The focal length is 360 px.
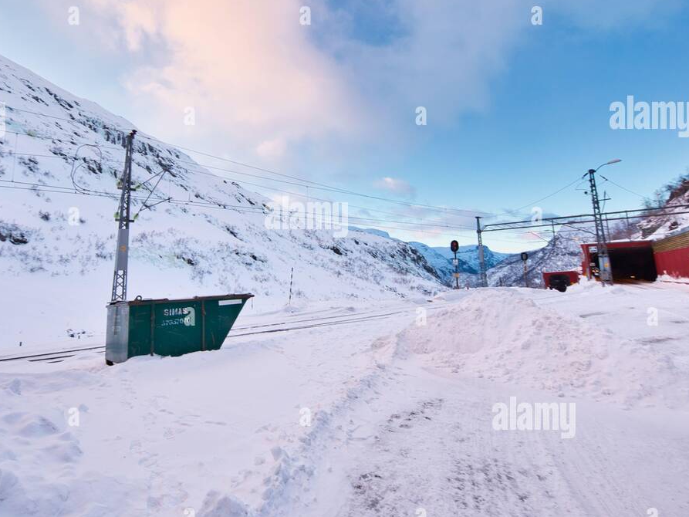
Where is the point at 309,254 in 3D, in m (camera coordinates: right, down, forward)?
(-6.45, -0.74, 58.49)

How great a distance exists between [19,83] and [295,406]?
75.7m

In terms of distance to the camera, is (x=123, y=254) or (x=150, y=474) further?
(x=123, y=254)

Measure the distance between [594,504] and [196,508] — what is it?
374 cm

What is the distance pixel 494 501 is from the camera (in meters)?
3.66

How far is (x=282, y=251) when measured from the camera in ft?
173

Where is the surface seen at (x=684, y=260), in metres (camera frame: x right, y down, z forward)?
(24.17, 0.10, 28.84)

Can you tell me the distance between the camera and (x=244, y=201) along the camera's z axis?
76718 millimetres

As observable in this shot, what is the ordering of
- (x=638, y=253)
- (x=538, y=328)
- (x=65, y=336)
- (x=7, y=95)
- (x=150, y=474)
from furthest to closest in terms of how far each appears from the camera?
(x=7, y=95) > (x=638, y=253) > (x=65, y=336) > (x=538, y=328) > (x=150, y=474)

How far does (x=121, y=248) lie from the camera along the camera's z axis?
10417mm

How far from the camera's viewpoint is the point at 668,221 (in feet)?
239

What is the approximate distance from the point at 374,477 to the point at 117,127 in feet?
269

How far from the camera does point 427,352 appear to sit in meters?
9.80

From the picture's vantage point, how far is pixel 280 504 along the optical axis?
11.4 feet

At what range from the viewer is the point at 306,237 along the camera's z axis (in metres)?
70.3

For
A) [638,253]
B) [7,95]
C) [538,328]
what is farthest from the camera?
[7,95]

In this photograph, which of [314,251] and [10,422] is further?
[314,251]

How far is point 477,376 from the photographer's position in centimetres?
810

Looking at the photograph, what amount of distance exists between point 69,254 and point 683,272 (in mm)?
44311

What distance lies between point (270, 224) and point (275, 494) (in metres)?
68.2

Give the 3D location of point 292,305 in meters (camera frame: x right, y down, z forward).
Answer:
(-3.74, 3.11, 23.56)

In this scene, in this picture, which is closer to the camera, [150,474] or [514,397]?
[150,474]

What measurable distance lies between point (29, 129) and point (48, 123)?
6705 millimetres
